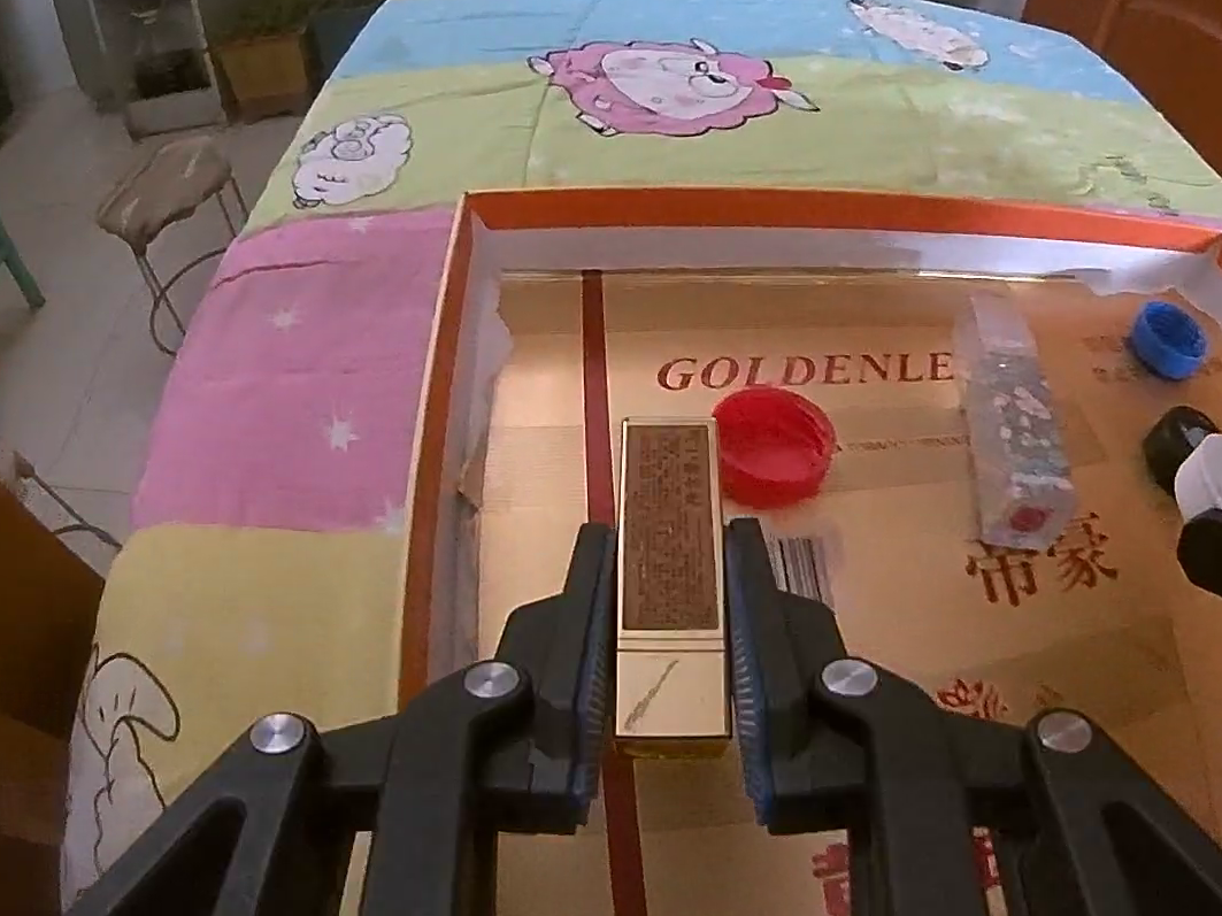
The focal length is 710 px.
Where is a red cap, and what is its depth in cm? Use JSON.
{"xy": [775, 444], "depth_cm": 17.0}
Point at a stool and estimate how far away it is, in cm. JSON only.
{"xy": [164, 198], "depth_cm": 83.1}
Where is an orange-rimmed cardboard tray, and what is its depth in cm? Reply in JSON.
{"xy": [840, 208], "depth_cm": 21.2}
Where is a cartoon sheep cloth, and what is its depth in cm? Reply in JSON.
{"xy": [668, 87], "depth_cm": 31.6}
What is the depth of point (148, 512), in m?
0.149
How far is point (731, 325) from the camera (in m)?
0.209
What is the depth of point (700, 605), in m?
0.108
